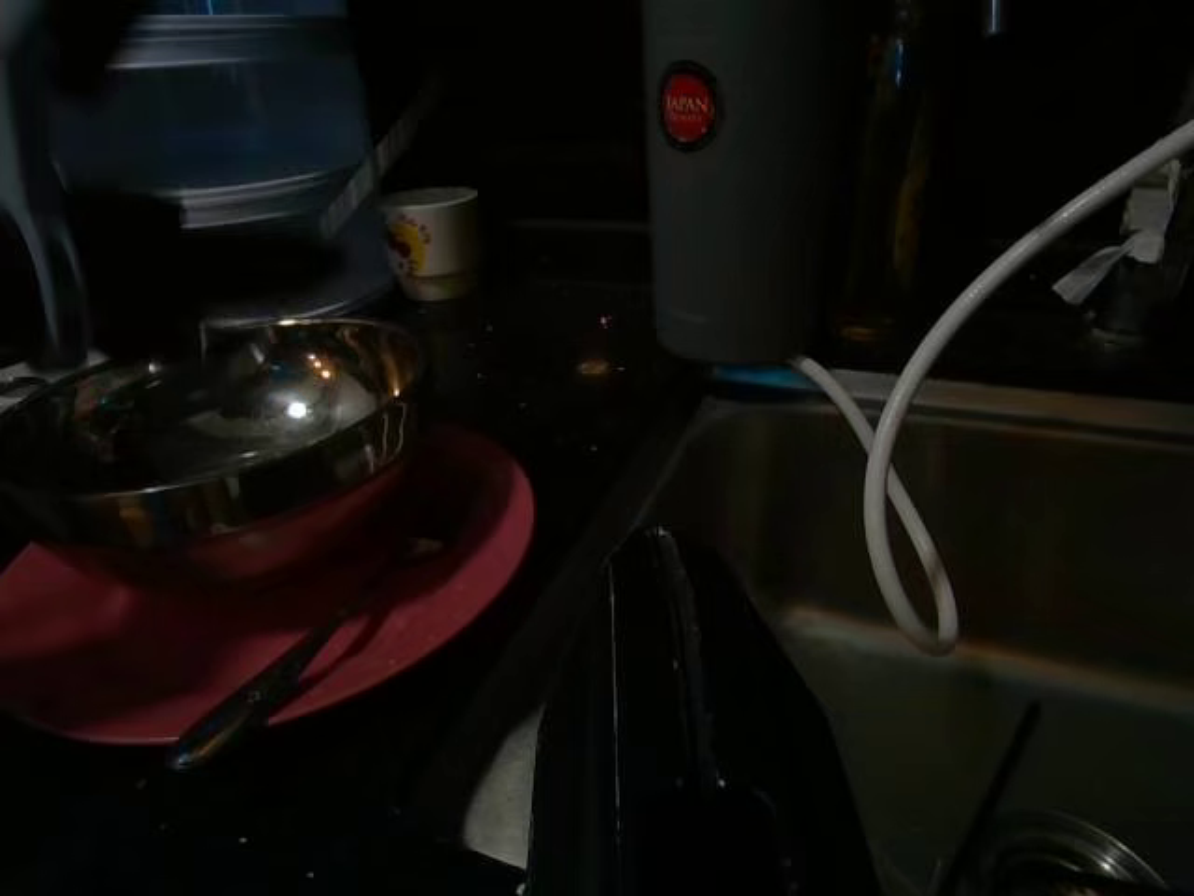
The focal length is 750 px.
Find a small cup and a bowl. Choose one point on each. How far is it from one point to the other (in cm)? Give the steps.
Small cup: pixel (433, 224), depth ≈ 60.7 cm
Bowl: pixel (284, 471), depth ≈ 25.7 cm
Gap across the image ≈ 18.4 cm
Depth gap = 60.7 − 25.7 = 35.0 cm
Total distance = √(gap across the image² + depth gap²) = √(18.4² + 35.0²) = 39.5 cm
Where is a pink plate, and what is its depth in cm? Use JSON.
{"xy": [105, 663], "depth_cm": 27.5}
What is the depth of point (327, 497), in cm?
27.1
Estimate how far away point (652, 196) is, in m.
0.48
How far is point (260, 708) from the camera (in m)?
0.23
